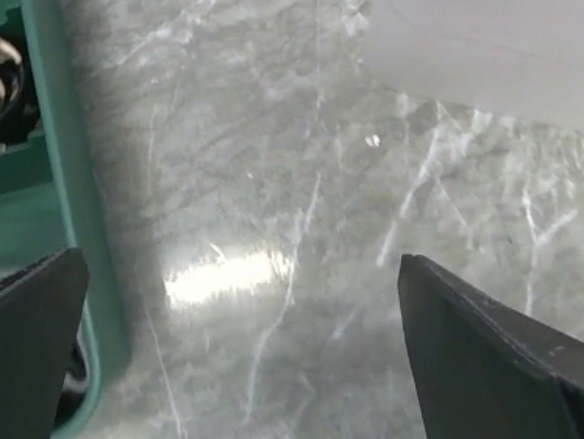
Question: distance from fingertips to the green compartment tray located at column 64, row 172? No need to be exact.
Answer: 13cm

